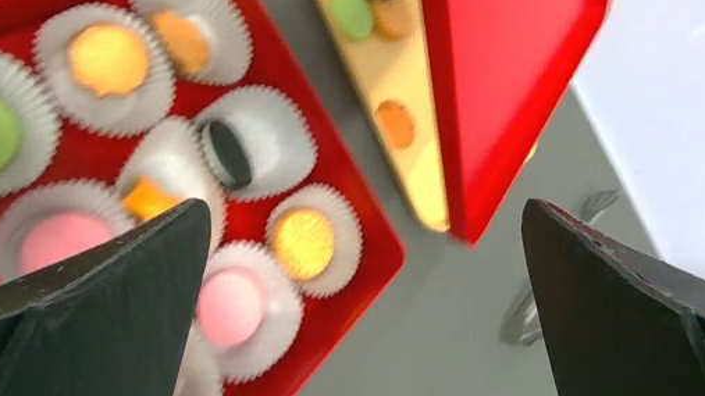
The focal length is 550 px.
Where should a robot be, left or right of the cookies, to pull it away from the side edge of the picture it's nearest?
Right
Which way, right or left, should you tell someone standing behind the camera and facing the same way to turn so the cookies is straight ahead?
Left
